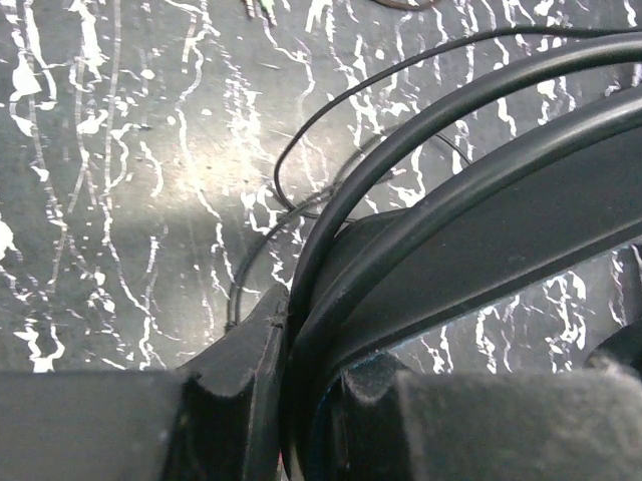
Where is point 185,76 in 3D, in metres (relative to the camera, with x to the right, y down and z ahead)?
(-0.102, -0.123, 0.322)

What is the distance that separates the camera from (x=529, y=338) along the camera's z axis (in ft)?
1.458

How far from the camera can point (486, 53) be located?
403 millimetres

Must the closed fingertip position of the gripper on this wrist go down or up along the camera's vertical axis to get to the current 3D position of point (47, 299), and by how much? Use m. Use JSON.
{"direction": "down", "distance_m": 0.023}

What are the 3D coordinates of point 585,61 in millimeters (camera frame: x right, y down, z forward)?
(54, -37, 90)

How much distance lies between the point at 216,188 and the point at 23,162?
13.2 cm

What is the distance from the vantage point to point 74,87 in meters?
0.299

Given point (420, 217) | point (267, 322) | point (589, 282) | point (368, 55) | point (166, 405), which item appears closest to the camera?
point (166, 405)

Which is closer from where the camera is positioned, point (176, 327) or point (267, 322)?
point (267, 322)

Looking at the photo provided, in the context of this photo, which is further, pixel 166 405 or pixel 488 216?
pixel 488 216

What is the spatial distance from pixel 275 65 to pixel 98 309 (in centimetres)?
23.0

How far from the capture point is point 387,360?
85mm

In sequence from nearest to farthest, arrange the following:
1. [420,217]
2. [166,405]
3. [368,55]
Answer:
[166,405]
[420,217]
[368,55]

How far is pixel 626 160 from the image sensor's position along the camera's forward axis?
0.265 ft

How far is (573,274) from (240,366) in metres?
0.469

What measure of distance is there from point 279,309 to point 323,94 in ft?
0.911

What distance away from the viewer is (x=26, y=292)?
0.298 m

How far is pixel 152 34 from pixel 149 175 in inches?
4.05

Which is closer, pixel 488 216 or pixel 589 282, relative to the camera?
pixel 488 216

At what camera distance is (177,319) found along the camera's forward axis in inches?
13.09

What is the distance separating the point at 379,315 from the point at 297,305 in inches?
1.35

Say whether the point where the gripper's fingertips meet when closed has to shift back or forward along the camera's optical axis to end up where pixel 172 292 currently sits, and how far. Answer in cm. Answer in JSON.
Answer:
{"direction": "forward", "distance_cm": 18.1}

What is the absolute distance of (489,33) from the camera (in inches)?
15.61

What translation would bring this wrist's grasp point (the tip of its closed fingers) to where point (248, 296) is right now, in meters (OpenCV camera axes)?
(-0.052, 0.026, 0.200)

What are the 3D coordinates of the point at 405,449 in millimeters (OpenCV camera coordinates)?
(7, 17, 35)

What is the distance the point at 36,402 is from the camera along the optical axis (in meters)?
0.032

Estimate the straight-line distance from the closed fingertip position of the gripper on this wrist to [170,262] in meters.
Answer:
0.210
